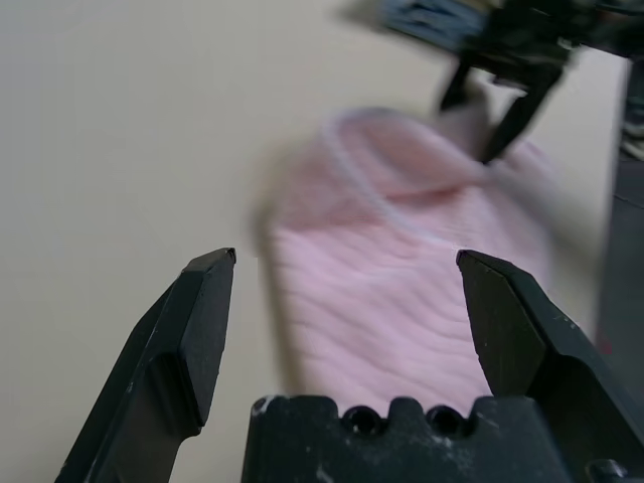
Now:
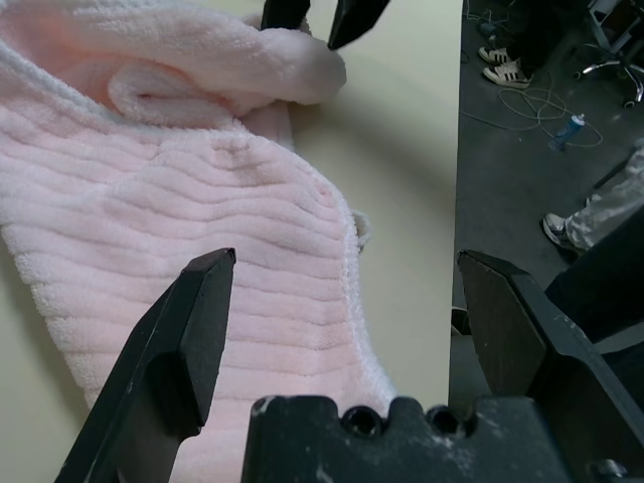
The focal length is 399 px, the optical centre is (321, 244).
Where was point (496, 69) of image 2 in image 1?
[640, 145]
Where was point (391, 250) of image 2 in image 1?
hidden
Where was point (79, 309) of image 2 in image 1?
[288, 281]
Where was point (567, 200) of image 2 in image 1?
out of view
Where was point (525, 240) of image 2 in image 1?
out of view
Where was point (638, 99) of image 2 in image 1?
out of view
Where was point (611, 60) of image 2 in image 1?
out of view
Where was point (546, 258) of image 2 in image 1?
out of view
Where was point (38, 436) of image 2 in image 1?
[255, 365]
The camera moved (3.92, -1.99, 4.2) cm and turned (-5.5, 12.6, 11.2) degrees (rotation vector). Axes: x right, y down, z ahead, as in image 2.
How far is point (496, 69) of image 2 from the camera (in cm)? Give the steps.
In image 1: (640, 145)
Lens distortion: small
With the camera's turn undone = (640, 145) rotated by (5.5, -12.6, -11.2) degrees = (499, 72)
Parallax in x = 499 - 496 = 3 px, too small to triangulate
Depth: about 194.0 cm
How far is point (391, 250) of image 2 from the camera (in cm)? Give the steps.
In image 1: hidden, so can't triangulate
Depth: about 24.0 cm
